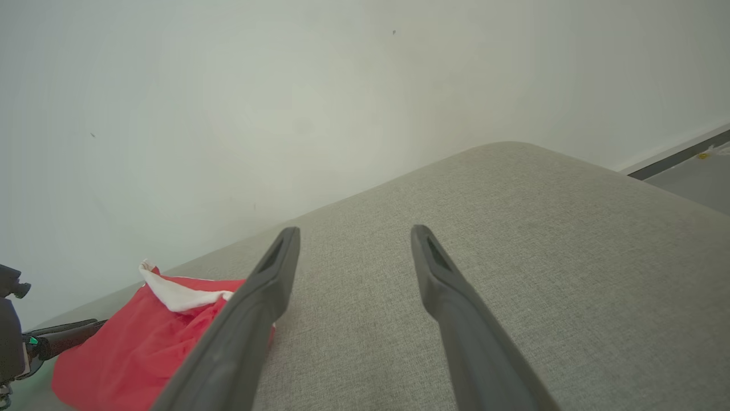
From where the picture was taken, pixel [179, 310] is about 30.7 cm away.
From where the picture was taken, pixel [108, 37] is about 44.0 cm away.
From where the picture was taken, pixel [207, 31] is about 45.9 cm away.
